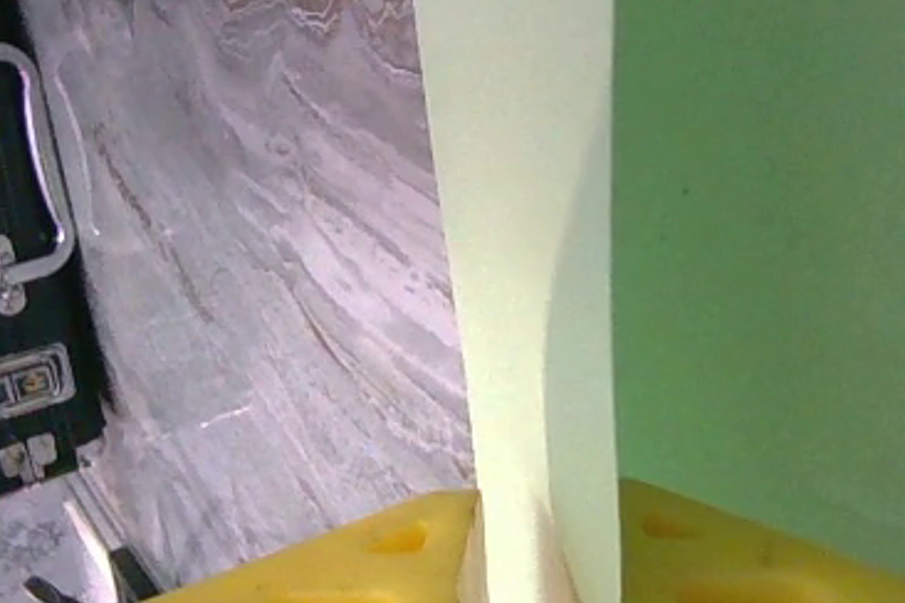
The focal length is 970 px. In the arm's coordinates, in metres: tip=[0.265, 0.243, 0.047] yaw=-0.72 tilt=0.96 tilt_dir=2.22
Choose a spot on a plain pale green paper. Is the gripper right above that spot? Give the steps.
Plain pale green paper: pixel (859, 124)
Where the gripper would land: (742, 431)
Error right in the picture ≈ 0.012 m
Error up in the picture ≈ 0.037 m
Picture right, in the arm's axes = (cos(yaw), sin(yaw)) = (cos(-0.72), sin(-0.72)) = (0.752, -0.659)
Picture up, in the arm's axes = (-sin(yaw), cos(yaw)) = (0.659, 0.752)
Move = error right × picture right + error up × picture up = 0.012 × (0.752, -0.659) + 0.037 × (0.659, 0.752) = (0.033, 0.020) m
Target = tip + move = (0.265, 0.243) + (0.033, 0.020) = (0.298, 0.263) m
Length of the move = √(0.033² + 0.020²) = 0.039 m
Lined up (within 0.02 m)? 0.039 ≥ 0.02, so no
